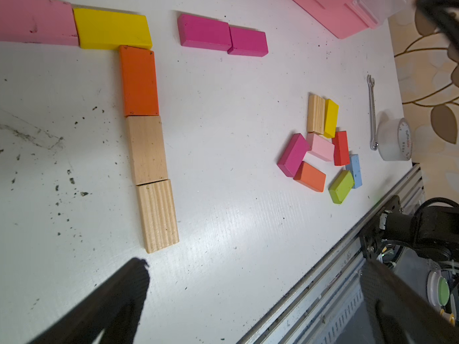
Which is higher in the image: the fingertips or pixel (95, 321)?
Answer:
The fingertips.
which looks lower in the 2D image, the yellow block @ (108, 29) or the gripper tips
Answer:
The gripper tips.
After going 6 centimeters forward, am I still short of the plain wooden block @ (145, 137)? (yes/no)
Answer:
Yes.
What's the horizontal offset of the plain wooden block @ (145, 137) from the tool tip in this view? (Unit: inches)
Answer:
4.1 inches left.
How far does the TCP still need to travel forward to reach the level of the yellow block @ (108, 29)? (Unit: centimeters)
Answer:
15.6 centimeters.
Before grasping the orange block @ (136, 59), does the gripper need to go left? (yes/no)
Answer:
Yes.
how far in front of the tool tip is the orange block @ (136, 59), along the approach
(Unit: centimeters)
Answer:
15.7 centimeters.
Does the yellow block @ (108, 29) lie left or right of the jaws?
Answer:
Left.
